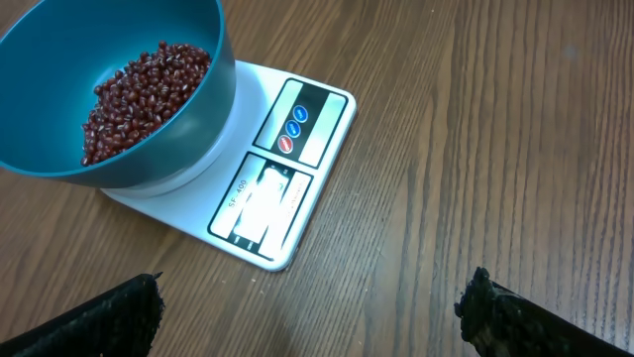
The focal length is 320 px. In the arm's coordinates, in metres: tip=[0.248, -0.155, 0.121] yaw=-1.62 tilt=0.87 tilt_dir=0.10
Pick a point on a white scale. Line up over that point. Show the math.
White scale: pixel (239, 199)
Going straight down, the gripper lands at: (351, 306)
Error right in the image ≈ -0.079 m
Error up in the image ≈ 0.073 m
Image right, in the arm's axes = (cos(yaw), sin(yaw)) = (cos(-1.62), sin(-1.62)) = (-0.049, -0.999)
Image up, in the arm's axes = (-sin(yaw), cos(yaw)) = (0.999, -0.049)
Move = error right · image right + error up · image up = -0.079 · (-0.049, -0.999) + 0.073 · (0.999, -0.049) = (0.077, 0.075) m
Target = tip + move = (0.248, -0.155) + (0.077, 0.075) = (0.325, -0.080) m
Length of the move = √(0.077² + 0.075²) = 0.107 m
Lined up already (within 0.02 m)? 0.107 ≥ 0.02, so no
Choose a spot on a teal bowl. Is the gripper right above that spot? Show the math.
Teal bowl: pixel (75, 39)
Going straight down, the gripper lands at: (351, 306)
Error right in the image ≈ -0.203 m
Error up in the image ≈ 0.192 m
Image right, in the arm's axes = (cos(yaw), sin(yaw)) = (cos(-1.62), sin(-1.62)) = (-0.049, -0.999)
Image up, in the arm's axes = (-sin(yaw), cos(yaw)) = (0.999, -0.049)
Move = error right · image right + error up · image up = -0.203 · (-0.049, -0.999) + 0.192 · (0.999, -0.049) = (0.202, 0.193) m
Target = tip + move = (0.248, -0.155) + (0.202, 0.193) = (0.450, 0.038) m
Length of the move = √(0.202² + 0.193²) = 0.279 m
Lined up (within 0.02 m)? 0.279 ≥ 0.02, so no
